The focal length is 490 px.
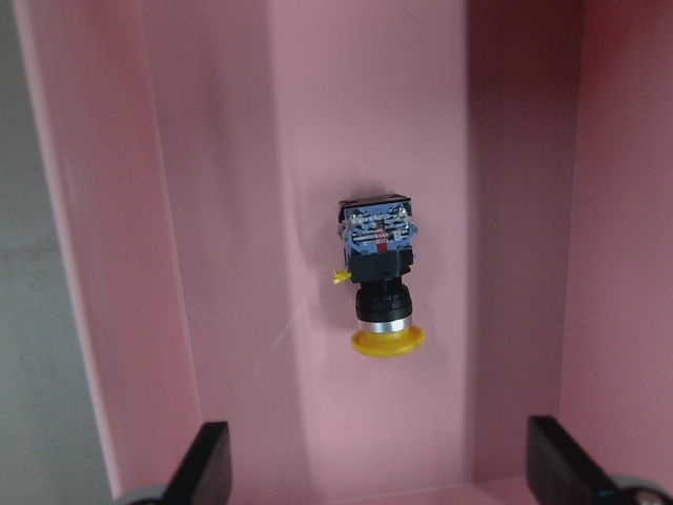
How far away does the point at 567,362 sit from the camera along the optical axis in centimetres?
29.3

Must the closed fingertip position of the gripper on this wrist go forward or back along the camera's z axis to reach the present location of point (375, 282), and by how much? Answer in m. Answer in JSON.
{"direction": "forward", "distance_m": 0.083}

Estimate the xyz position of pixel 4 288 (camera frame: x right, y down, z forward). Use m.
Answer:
(-0.175, 0.018, 0.255)

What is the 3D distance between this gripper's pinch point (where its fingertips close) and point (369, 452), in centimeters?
15.4

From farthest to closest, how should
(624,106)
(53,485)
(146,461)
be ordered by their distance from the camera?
(53,485) > (624,106) > (146,461)

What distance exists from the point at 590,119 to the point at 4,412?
356 millimetres

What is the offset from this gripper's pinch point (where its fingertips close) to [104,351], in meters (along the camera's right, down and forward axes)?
(-0.095, -0.023, 0.013)

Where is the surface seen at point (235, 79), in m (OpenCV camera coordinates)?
(-0.050, -0.086, 0.239)

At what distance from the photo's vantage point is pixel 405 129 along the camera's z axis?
0.835 feet

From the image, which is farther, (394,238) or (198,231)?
(198,231)

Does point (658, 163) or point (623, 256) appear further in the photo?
point (623, 256)

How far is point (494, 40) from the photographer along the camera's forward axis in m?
0.248

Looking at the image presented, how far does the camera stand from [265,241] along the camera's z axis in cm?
26.1

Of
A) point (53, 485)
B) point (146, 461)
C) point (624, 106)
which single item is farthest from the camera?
point (53, 485)

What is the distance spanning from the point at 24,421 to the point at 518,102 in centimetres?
32.4

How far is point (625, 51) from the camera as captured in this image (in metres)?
0.228

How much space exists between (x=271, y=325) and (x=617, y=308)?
0.182 metres

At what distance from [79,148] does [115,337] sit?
0.226 ft

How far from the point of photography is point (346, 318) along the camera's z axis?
0.908 feet

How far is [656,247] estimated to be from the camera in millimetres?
222

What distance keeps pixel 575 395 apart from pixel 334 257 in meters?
0.166

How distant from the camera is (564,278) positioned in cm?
28.4

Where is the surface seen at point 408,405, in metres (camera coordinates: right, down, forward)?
(0.043, 0.091, 0.295)

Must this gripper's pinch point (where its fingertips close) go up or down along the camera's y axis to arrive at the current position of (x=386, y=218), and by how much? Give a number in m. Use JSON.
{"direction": "up", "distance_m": 0.075}

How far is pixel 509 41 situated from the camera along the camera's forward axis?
24.9 centimetres

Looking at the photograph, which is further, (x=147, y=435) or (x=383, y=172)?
(x=383, y=172)

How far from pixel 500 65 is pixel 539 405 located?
203mm
